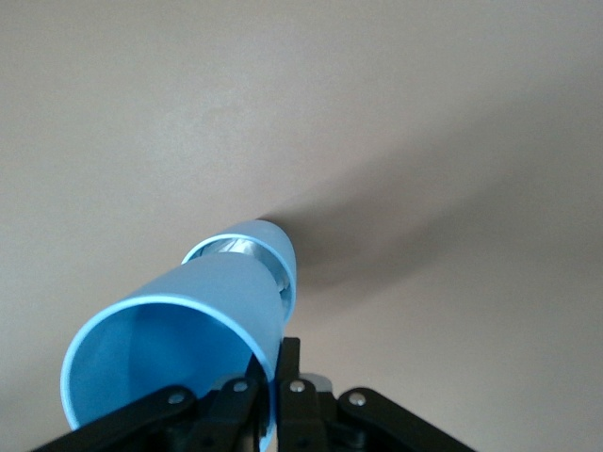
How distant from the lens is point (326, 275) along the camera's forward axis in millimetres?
339

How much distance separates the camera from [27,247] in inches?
13.73

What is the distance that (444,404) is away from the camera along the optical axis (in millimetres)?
363

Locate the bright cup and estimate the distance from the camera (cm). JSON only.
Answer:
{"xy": [188, 321], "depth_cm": 19.9}

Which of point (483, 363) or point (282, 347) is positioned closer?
point (282, 347)

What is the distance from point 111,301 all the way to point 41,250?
0.270ft

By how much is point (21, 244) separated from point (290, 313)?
290 mm

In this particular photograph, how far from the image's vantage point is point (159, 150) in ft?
1.058

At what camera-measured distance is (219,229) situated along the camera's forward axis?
1.100 feet

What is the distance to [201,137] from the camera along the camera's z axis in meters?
0.318

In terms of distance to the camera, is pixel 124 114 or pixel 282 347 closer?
pixel 282 347

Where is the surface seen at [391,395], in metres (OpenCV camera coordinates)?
(0.088, 0.168, 0.363)

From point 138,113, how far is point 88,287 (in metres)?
0.177

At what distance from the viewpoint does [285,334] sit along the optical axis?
13.98 inches

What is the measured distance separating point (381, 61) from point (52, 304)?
15.16 inches

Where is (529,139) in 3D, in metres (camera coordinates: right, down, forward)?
(0.190, -0.074, 0.306)

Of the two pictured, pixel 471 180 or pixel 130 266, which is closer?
pixel 471 180

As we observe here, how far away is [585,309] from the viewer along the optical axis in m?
0.335
